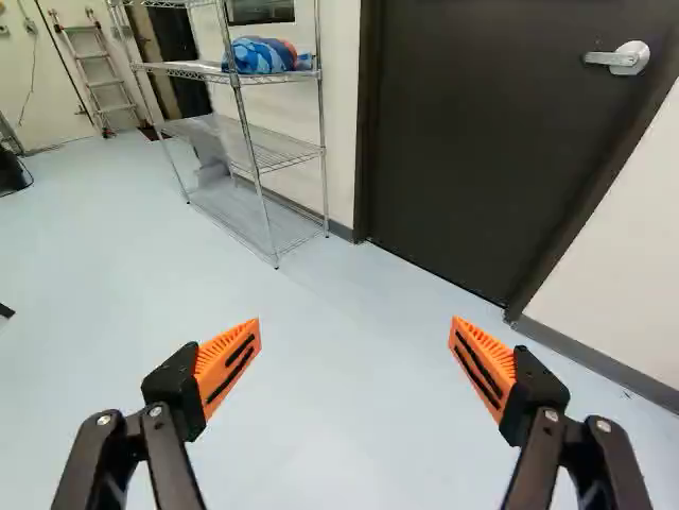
The distance separating the surface at column 197, row 407 and the surface at column 251, row 66 is roughly 119.0 cm.
The distance separating the surface at column 118, row 56 and the surface at column 353, row 17 is roughly 494.0 cm.
The distance separating the surface at column 414, row 312 and the surface at column 459, row 94 is roughly 92.4 cm.
